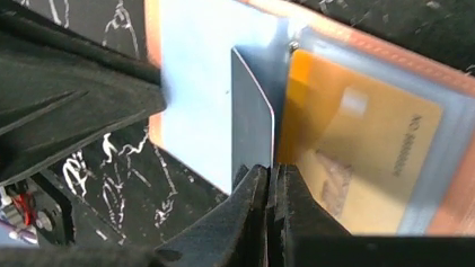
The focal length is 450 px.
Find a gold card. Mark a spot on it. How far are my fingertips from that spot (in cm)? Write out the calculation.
Where the fingertips would meet: pixel (271, 171), depth ≈ 14.9 cm
Gold card: pixel (358, 134), depth ≈ 15.3 cm
Ahead = object depth - fingertip depth = 15.3 - 14.9 = 0.4 cm
Right of the fingertips ≈ 3.0 cm
Down from the fingertips ≈ -1.2 cm
Total distance = sqrt(ahead^2 + right^2 + down^2) = sqrt(0.4^2 + 3.0^2 + (-1.2)^2) = 3.3 cm
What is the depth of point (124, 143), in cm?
26.7
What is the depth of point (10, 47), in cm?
16.3
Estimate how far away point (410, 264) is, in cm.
3.3
